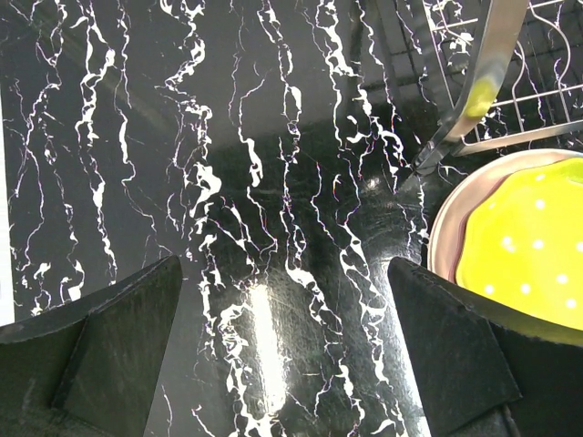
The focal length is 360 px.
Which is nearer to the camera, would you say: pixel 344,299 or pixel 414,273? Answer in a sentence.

In the comparison between pixel 344,299 and pixel 414,273, the closer to the camera is pixel 414,273.

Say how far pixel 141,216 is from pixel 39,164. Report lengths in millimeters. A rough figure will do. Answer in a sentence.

Taking depth into account, pixel 141,216 and pixel 39,164 are 142 mm apart.

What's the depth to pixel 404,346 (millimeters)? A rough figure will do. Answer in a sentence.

The distance from the camera to pixel 404,346 is 336 mm.

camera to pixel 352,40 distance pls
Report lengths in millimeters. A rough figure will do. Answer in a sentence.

Pixel 352,40 has a depth from the camera of 377 mm.

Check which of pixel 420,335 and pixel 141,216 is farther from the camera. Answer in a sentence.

Of pixel 420,335 and pixel 141,216, the one farther from the camera is pixel 141,216.

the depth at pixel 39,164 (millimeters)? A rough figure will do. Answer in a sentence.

The range from the camera to pixel 39,164 is 402 mm.

